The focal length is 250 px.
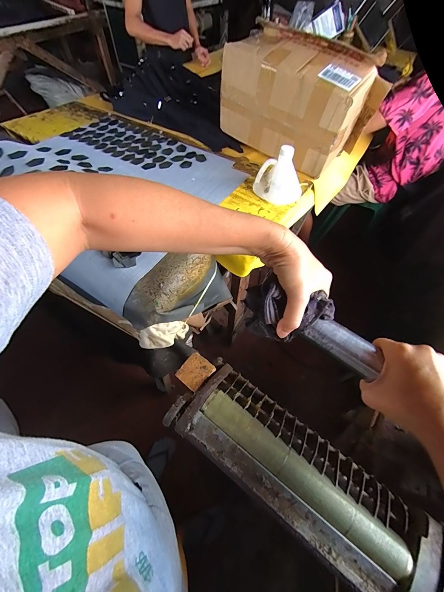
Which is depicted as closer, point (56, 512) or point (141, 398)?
point (56, 512)

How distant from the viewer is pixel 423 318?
0.797m

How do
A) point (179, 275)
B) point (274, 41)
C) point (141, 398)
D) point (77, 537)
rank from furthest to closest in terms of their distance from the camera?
point (141, 398)
point (274, 41)
point (179, 275)
point (77, 537)

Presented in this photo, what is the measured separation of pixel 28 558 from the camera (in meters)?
0.142

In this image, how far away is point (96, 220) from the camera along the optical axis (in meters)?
0.216

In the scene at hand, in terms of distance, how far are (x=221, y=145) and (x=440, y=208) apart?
102.4 cm

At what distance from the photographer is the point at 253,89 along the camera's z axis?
0.813 m

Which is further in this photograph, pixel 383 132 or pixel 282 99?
pixel 383 132

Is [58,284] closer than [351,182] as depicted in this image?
Yes

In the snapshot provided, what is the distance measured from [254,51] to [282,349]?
1.345m

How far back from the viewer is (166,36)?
1384mm

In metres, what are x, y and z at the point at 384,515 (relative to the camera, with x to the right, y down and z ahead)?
(0.169, 0.230, 0.259)

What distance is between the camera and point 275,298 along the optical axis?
27.8 centimetres

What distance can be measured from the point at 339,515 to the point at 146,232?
337mm

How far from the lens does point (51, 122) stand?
111.1 centimetres

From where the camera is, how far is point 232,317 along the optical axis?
1126 mm

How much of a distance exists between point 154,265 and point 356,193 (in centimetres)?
118.4

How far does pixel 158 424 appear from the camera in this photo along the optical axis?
1.164 m

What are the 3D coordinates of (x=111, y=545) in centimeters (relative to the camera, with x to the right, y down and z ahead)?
(-8.7, 19.7, 19.6)

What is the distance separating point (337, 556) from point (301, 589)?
1.059 m

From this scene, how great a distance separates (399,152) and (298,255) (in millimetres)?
1298

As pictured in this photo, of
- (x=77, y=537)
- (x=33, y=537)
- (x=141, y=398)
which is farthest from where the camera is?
(x=141, y=398)

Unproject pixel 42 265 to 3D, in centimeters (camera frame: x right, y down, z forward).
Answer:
(-13.1, -2.3, 18.2)
